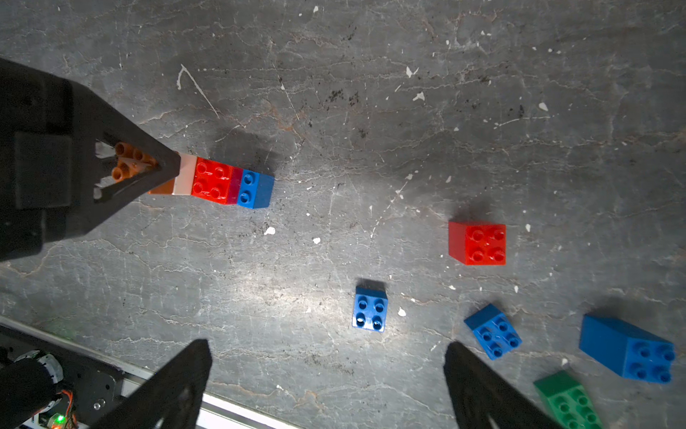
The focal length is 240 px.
### To nudge the green brick at (568, 403) with the gripper, which way should the gripper head, right or left, from the camera's view?
Right.

### If something struck the red brick at (477, 243) on its right as seen in the photo, would the red brick at (477, 243) move toward the edge or the middle of the frame?
The middle.

### From the camera's view, is it false that the green brick at (568, 403) is to the right of the gripper?
No.

